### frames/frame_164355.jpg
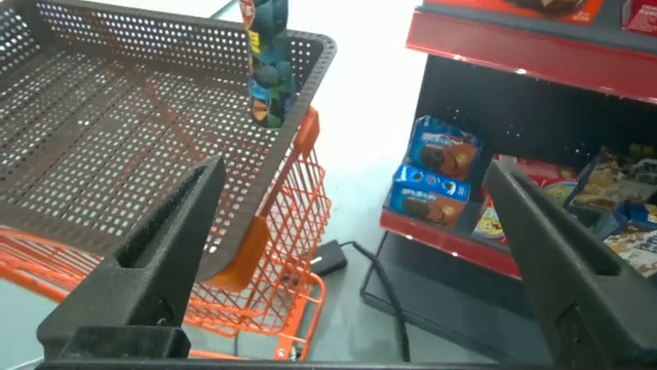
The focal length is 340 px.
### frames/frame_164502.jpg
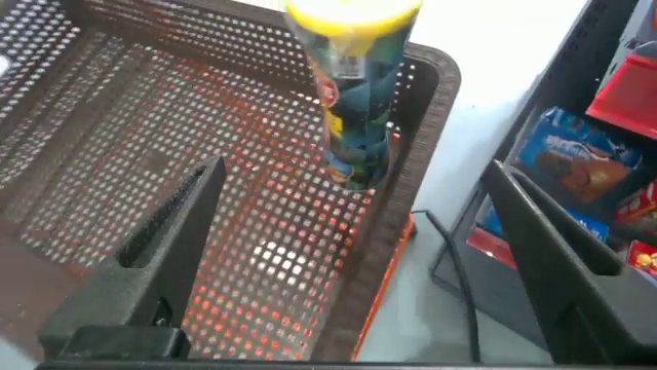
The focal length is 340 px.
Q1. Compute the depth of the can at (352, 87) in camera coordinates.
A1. around 172 millimeters

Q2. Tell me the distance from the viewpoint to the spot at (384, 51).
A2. around 150 millimeters

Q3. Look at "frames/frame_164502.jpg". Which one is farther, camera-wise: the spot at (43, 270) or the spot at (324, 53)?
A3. the spot at (43, 270)

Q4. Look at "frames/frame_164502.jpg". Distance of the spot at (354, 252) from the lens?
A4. around 317 millimeters

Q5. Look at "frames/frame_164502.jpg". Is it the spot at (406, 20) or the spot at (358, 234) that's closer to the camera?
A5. the spot at (406, 20)

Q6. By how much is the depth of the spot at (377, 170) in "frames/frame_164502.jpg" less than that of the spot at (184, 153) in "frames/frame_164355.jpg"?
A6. 145 millimeters

